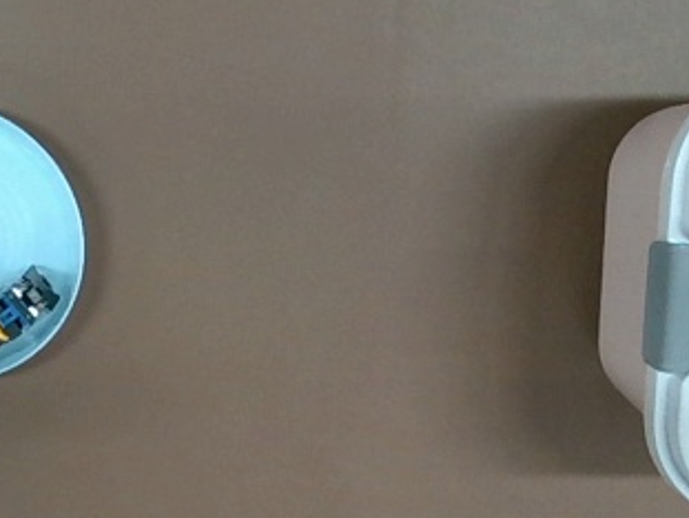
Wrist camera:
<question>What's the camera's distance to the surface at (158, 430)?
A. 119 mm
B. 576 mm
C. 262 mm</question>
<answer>B</answer>
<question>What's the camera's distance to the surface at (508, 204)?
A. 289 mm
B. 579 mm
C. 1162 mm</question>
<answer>B</answer>
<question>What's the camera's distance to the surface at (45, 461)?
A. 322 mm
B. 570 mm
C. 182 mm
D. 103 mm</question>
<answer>B</answer>
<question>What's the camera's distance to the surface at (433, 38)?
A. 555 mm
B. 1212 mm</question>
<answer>A</answer>
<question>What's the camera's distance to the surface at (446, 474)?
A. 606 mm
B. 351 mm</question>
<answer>A</answer>
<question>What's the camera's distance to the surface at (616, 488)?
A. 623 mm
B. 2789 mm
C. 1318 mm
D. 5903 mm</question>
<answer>A</answer>
